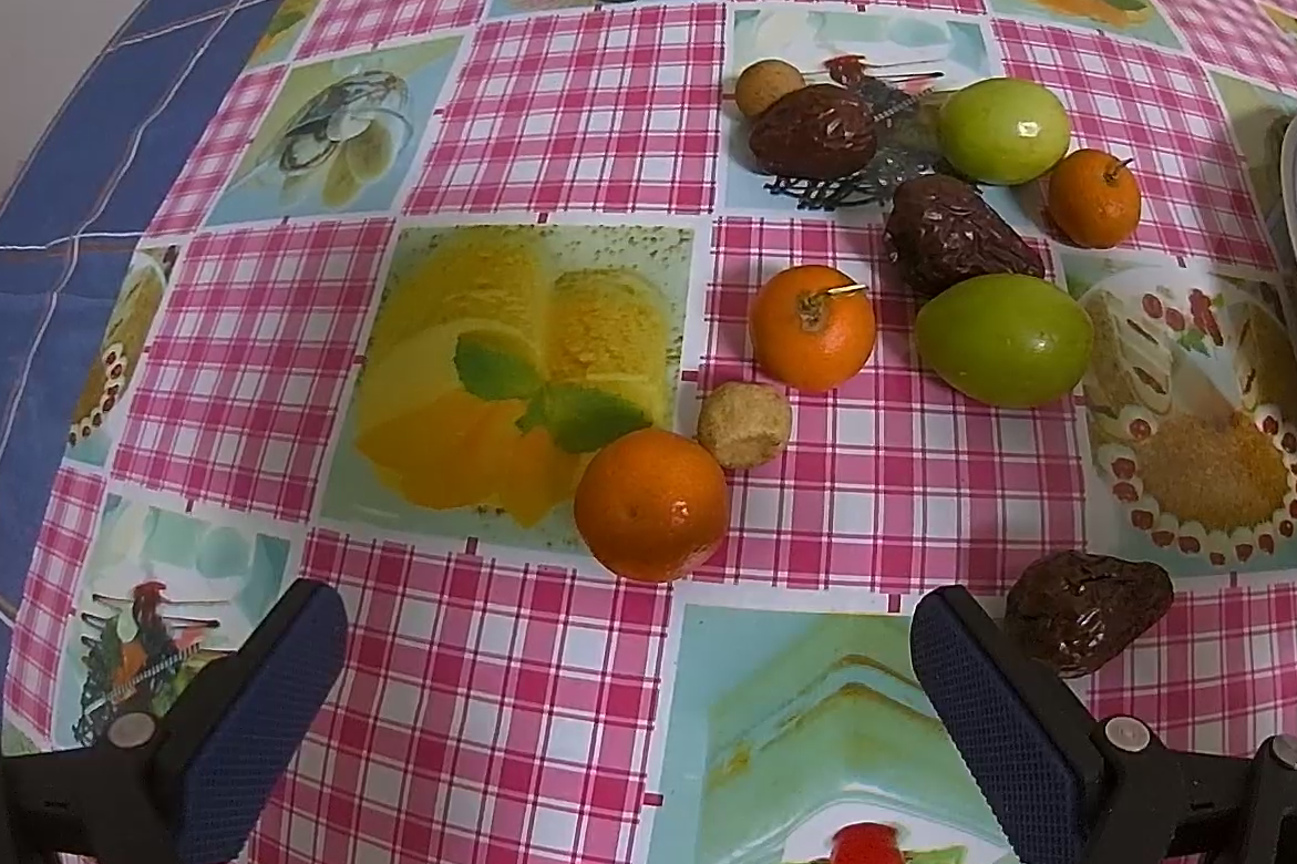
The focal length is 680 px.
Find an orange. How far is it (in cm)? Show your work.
Location: (651, 503)
Opposite edges: (589, 548), (715, 461)
Size in pixels = sqrt((715 - 589)^2 + (548 - 461)^2) = 153 px
Real size ≈ 3.8 cm
Depth = focal length * real size / size in pixels = 680 * 3.8 / 153 = 16.9 cm
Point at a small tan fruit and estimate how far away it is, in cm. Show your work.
Location: (743, 423)
Opposite edges: (698, 425), (791, 425)
Size in pixels = 791 - 698 = 93 px
Real size ≈ 2.5 cm
Depth = focal length * real size / size in pixels = 680 * 2.5 / 93 = 18.3 cm
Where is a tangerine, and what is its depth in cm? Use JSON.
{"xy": [1094, 193], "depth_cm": 18.2}
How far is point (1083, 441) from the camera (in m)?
0.18
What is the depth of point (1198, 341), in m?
0.18
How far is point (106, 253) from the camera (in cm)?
29.9
